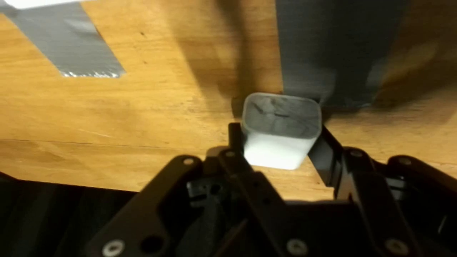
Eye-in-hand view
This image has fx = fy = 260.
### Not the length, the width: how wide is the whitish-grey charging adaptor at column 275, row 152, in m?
About 0.04 meters

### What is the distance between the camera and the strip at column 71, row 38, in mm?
About 140 millimeters

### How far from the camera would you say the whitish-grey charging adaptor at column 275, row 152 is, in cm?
About 15 centimeters

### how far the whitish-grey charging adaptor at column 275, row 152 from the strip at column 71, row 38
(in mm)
About 127 millimeters

